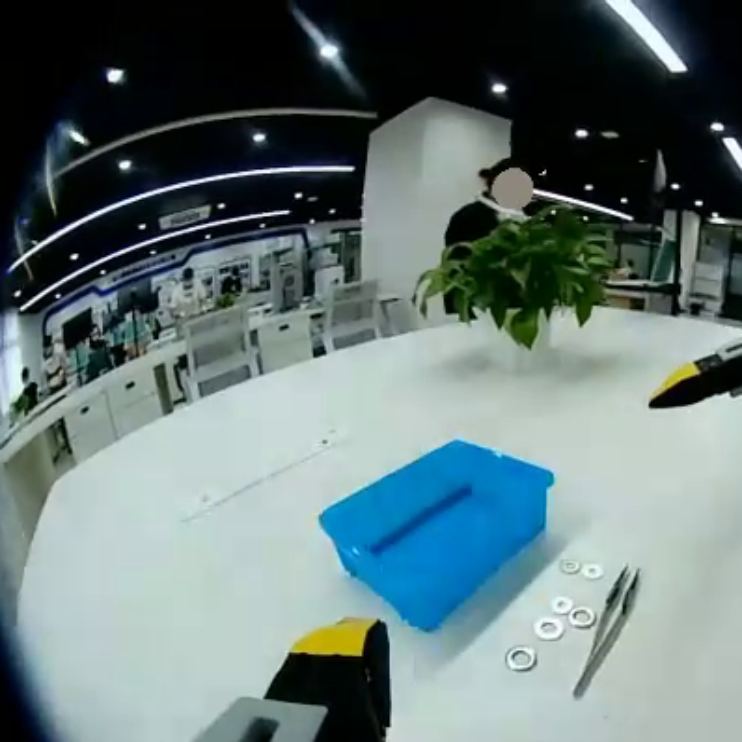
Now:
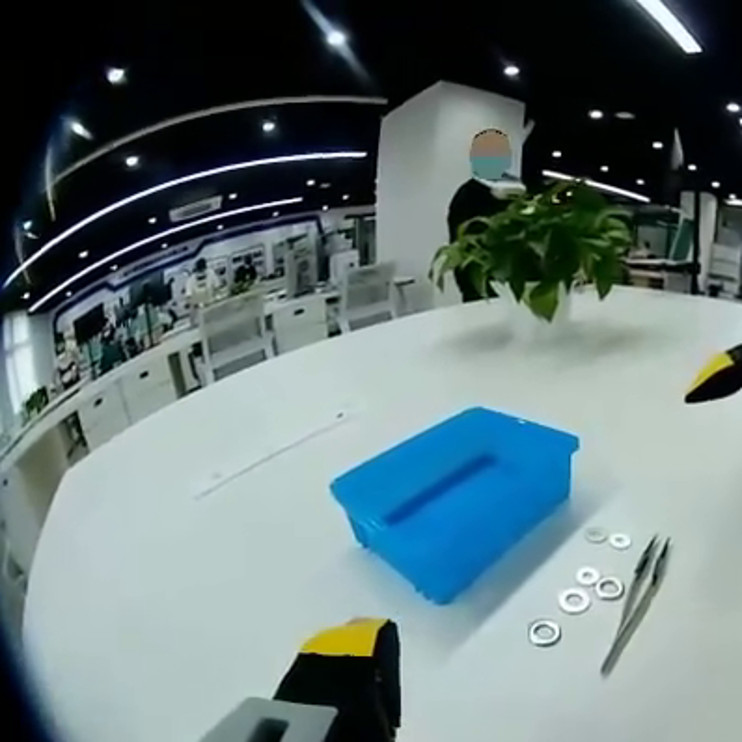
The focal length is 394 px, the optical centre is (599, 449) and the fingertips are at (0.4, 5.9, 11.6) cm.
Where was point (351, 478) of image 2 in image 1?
[338, 509]
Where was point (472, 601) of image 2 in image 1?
[454, 628]
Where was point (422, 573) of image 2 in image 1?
[406, 601]
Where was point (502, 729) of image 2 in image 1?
out of view
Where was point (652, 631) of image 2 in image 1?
[624, 657]
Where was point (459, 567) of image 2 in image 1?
[441, 596]
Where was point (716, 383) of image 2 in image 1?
[681, 391]
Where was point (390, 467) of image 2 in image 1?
[375, 498]
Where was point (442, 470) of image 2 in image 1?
[424, 502]
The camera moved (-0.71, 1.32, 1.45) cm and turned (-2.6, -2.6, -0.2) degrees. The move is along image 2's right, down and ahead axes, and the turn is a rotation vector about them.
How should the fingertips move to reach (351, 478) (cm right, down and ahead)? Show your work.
Match in image 1: (338, 509)
Lens distortion: too large to triangulate
Depth ≈ 25.3 cm
Right of the camera ≈ -18.6 cm
Down from the camera ≈ 2.2 cm
Offset = (right, down, depth) - fingertips = (-18.6, 2.2, 25.3) - (0.4, 5.9, 11.6) = (-19.0, -3.7, 13.7) cm
Between the fingers? no
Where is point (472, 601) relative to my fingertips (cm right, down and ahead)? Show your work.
Match in image 1: (454, 628)
Lens distortion: too large to triangulate
Depth ≈ 22.9 cm
Right of the camera ≈ -8.1 cm
Down from the camera ≈ 9.7 cm
Offset = (right, down, depth) - fingertips = (-8.1, 9.7, 22.9) - (0.4, 5.9, 11.6) = (-8.5, 3.8, 11.3) cm
Between the fingers? no
